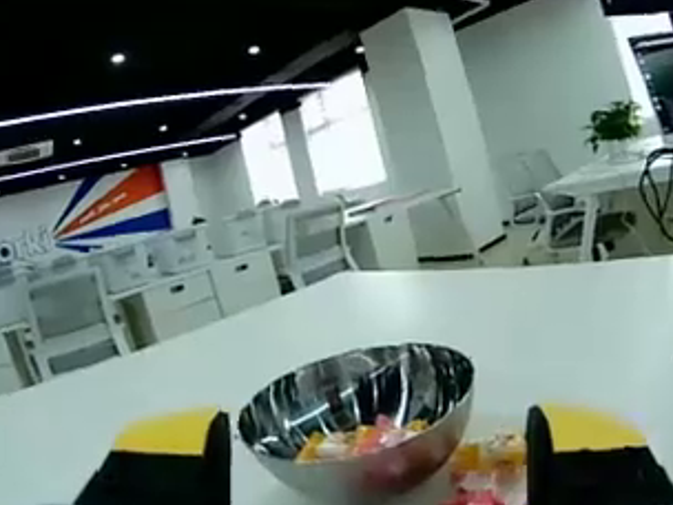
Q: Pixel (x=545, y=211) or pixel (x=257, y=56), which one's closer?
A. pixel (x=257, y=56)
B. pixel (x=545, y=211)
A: B
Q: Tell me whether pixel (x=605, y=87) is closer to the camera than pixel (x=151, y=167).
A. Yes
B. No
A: A
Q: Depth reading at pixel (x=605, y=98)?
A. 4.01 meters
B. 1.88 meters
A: A
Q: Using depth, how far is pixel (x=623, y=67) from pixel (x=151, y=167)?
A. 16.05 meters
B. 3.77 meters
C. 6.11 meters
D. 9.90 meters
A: C
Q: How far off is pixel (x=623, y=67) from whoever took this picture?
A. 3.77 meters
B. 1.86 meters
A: A
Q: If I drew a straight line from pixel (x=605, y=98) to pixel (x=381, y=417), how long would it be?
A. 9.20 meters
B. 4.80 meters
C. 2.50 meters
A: B
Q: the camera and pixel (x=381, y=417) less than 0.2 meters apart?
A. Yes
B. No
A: B
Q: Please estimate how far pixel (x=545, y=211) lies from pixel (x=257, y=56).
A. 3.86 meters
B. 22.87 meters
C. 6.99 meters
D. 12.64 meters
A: A
